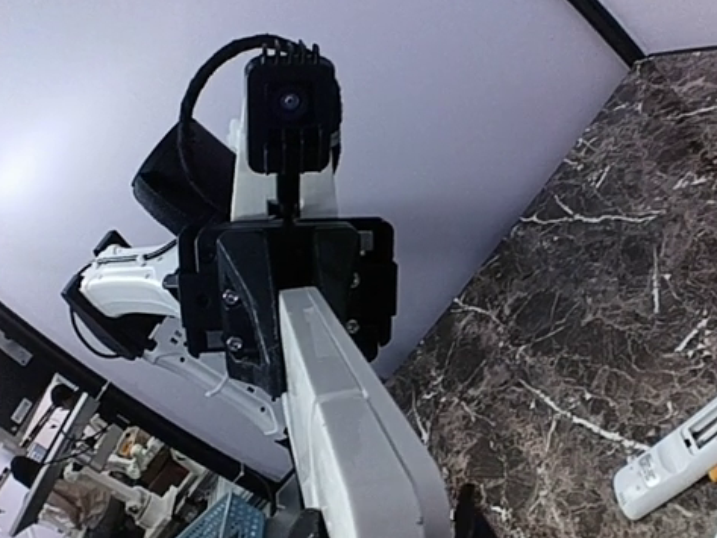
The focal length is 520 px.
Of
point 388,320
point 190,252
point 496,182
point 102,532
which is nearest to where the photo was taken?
point 190,252

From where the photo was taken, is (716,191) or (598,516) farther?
(716,191)

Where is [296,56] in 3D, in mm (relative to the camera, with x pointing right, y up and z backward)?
(-25, 84, -194)

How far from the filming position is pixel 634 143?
2.010 ft

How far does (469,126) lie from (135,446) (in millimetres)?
1114

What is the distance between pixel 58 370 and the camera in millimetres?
772

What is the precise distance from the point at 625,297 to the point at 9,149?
2.867 feet

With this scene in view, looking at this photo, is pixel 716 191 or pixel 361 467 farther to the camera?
pixel 716 191

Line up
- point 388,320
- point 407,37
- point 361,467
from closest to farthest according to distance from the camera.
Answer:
point 361,467 < point 388,320 < point 407,37

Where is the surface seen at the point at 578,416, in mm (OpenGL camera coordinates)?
(202, -137, -437)

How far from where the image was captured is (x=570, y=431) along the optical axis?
43.4 cm

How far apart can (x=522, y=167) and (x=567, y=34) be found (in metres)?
0.25

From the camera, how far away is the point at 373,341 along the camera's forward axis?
256mm

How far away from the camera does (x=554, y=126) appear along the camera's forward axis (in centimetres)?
79.0

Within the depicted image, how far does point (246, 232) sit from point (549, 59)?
0.73m

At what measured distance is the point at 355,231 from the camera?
22.1 cm

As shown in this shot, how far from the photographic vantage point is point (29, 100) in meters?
0.67

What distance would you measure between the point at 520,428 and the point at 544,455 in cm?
5.5

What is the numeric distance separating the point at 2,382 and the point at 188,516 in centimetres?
66.4

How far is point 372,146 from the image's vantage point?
762 mm

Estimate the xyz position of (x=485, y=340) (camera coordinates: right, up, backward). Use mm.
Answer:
(163, -92, -650)

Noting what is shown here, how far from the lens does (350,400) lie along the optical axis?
0.308 ft
